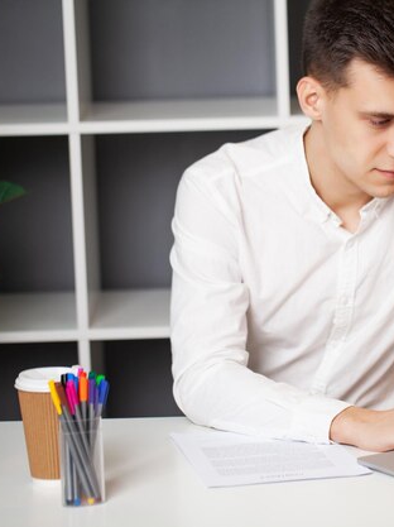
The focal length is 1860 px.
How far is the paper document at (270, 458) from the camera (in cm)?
205.6
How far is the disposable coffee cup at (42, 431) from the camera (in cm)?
199.3
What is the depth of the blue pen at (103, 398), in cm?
196.0
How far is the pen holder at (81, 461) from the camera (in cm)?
193.4
